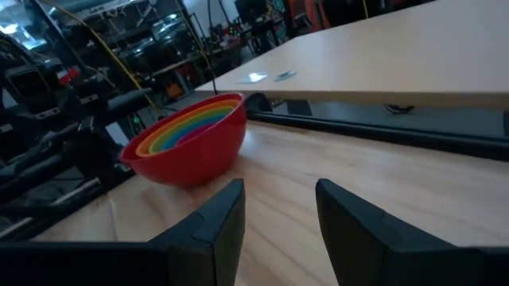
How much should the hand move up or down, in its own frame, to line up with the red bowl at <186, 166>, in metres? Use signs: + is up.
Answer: -0.126
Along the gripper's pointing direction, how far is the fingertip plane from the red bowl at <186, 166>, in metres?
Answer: 0.283
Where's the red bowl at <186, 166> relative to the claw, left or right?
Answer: left
